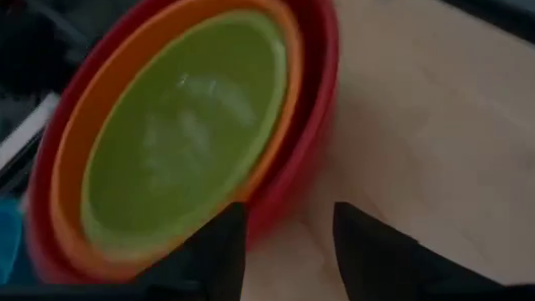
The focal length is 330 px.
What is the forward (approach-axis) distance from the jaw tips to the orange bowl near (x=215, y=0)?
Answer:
0.151 m
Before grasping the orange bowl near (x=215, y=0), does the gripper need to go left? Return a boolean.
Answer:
true
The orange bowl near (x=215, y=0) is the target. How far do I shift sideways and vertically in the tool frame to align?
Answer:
0.047 m left, 0.082 m up
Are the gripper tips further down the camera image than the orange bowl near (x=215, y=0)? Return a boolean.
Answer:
true
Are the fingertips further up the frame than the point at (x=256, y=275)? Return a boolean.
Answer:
true
